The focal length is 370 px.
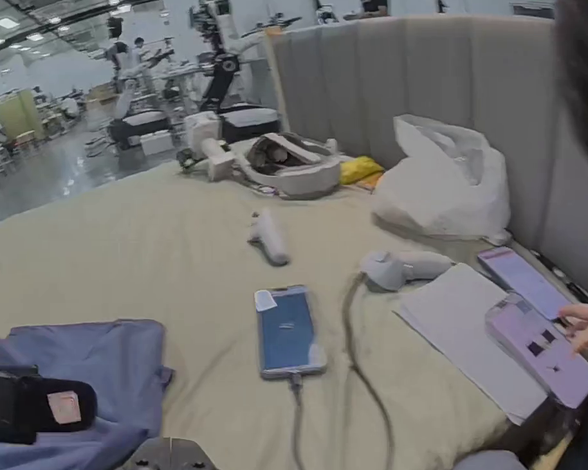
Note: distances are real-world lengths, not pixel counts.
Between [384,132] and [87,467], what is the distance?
0.834m

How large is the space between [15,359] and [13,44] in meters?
8.276

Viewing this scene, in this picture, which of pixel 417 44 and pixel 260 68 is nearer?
pixel 417 44

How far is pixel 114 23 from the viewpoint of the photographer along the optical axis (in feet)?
11.038

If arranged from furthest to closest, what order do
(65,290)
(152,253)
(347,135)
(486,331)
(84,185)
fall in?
1. (84,185)
2. (347,135)
3. (152,253)
4. (65,290)
5. (486,331)

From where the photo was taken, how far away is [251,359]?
40.5 cm

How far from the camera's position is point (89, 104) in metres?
6.146

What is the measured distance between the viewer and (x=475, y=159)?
561 mm

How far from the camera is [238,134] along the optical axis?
2.730m

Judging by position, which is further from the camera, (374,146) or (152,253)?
(374,146)

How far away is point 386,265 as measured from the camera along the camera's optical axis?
0.503 metres

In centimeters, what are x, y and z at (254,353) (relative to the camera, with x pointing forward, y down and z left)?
(41.1, 13.8, 4.2)

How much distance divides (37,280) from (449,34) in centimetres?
89.2

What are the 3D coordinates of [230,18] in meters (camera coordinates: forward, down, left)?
(2.400, -1.598, 0.347)

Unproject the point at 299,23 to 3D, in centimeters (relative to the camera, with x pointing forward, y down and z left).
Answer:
(277.0, -173.4, -15.9)

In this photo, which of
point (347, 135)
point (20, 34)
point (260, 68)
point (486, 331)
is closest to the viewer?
point (486, 331)

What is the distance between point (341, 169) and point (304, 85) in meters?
0.421

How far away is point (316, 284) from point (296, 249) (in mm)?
104

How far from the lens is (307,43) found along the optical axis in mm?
981

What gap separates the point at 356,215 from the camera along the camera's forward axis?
2.316 ft

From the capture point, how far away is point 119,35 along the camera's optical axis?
3409mm

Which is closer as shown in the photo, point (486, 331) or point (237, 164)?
point (486, 331)

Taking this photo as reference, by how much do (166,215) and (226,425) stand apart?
57.2 cm
